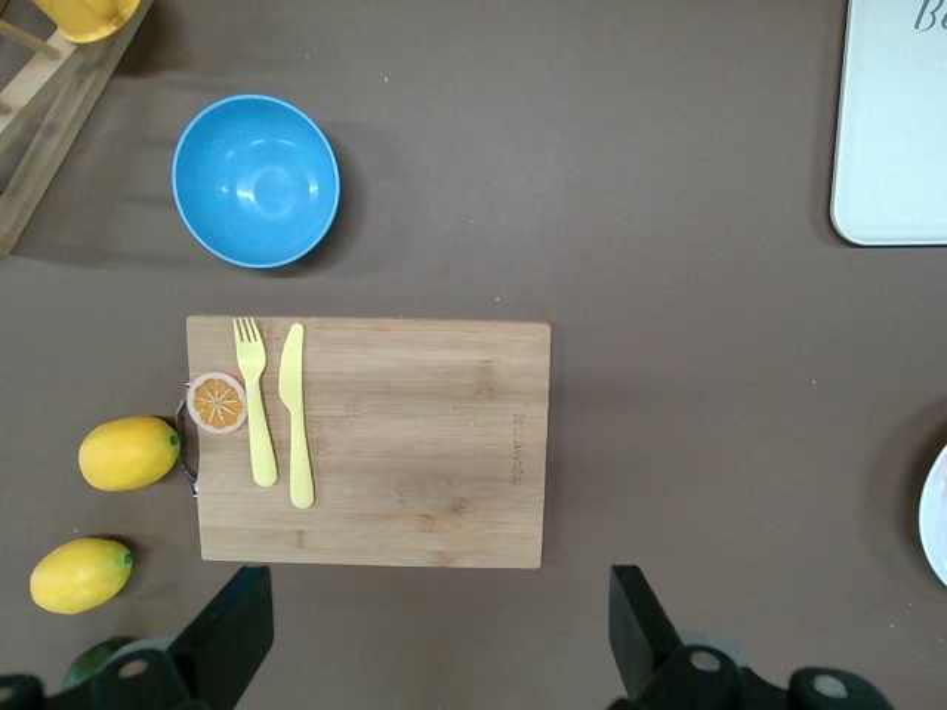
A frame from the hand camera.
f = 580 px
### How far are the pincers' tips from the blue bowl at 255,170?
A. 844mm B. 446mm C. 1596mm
B

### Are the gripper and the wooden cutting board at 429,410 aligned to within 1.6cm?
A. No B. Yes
A

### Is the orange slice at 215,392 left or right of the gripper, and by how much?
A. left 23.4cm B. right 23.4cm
A

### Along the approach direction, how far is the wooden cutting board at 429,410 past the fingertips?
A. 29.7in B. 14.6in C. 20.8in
B

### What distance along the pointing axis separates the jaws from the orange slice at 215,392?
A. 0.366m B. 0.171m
A

